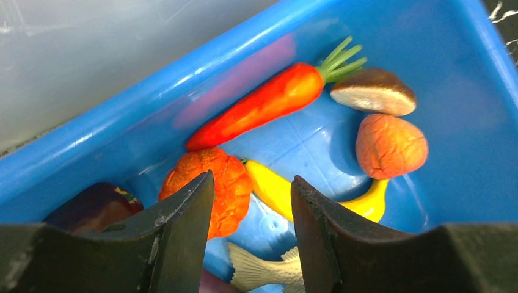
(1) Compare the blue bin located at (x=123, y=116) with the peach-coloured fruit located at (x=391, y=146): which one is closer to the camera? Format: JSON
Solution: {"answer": "blue bin"}
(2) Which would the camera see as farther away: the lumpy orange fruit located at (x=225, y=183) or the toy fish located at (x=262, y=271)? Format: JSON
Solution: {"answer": "toy fish"}
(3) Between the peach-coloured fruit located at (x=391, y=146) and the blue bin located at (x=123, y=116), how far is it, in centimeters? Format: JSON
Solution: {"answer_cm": 21.8}
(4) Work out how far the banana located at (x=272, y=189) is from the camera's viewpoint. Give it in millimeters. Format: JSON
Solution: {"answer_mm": 245}
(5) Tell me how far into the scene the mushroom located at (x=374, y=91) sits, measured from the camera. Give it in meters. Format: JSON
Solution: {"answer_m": 0.222}
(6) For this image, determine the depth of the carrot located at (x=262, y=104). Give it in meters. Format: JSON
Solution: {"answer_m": 0.241}
